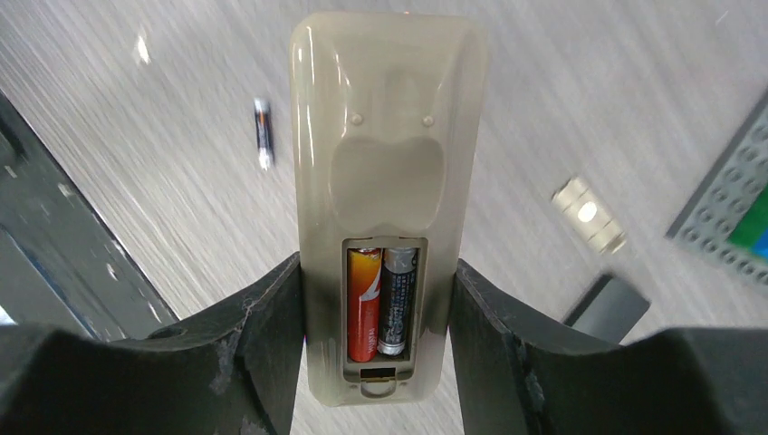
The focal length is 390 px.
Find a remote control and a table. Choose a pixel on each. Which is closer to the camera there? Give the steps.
Remote control: at (385, 136), depth ≈ 9.6 cm
Table: at (561, 100), depth ≈ 26.9 cm
Comparison: 9.6 < 26.9
Closer to the camera: remote control
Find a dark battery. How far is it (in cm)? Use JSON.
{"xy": [398, 304], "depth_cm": 11.8}
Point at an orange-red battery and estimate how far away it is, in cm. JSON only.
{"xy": [364, 304], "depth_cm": 11.7}
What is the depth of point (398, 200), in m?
0.103
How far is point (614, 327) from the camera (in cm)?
28.4
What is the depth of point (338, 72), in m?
0.090
